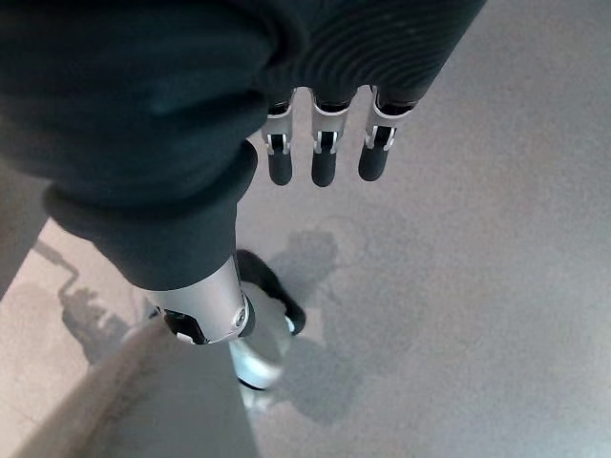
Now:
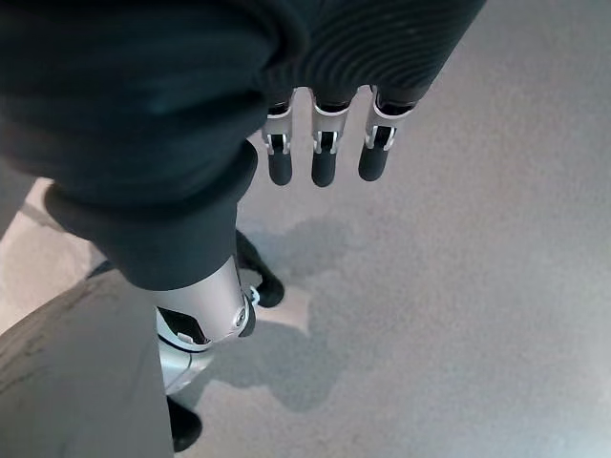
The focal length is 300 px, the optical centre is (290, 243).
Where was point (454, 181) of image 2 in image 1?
[467, 202]
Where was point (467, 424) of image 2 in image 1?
[499, 443]
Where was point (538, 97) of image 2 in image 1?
[541, 119]
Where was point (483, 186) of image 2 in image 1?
[495, 205]
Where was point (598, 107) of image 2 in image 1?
[597, 125]
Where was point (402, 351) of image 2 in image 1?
[429, 373]
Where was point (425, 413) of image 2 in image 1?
[457, 435]
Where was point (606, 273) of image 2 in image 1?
out of view
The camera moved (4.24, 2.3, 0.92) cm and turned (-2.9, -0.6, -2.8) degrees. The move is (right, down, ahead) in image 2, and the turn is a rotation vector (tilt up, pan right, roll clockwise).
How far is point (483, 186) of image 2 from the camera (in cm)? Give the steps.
Same point in image 1: (495, 205)
Lens distortion: small
Without the rotation = (495, 205) rotated by (2.9, 0.6, 2.8) degrees = (503, 199)
Disparity in x = 503 - 483 = 20 px
Pixels from centre = 503 - 290 = 213 px
Depth = (focal length * move right - pixels from centre * move ahead) / disparity = (300 * 4.24 - 213 * 0.92) / 20 = (1272 - 195.96) / 20 = 1076.04 / 20 = 53.8 cm
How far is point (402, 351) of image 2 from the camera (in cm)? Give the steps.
Same point in image 1: (429, 373)
Lens distortion: small
Without the rotation = (429, 373) rotated by (2.9, 0.6, 2.8) degrees = (424, 362)
Disparity in x = 424 - 402 = 22 px
Pixels from centre = 424 - 290 = 134 px
Depth = (focal length * move right - pixels from centre * move ahead) / disparity = (300 * 4.24 - 134 * 0.92) / 22 = (1272 - 123.28) / 22 = 1148.72 / 22 = 52.2 cm
